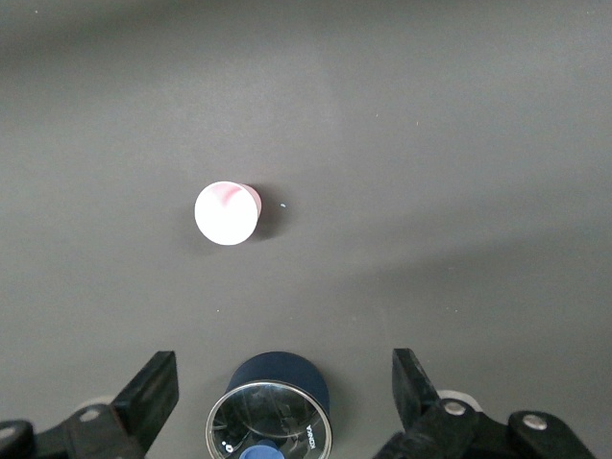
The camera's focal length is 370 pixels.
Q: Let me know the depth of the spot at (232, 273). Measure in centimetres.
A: 54.4 cm
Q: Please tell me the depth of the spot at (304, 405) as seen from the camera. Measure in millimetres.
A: 498 mm
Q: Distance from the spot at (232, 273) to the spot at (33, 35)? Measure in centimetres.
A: 40.9 cm
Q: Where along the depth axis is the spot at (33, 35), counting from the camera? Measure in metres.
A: 0.492 m
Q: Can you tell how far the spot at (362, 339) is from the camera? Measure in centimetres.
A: 55.2 cm
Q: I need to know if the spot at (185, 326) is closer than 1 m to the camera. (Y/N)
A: Y
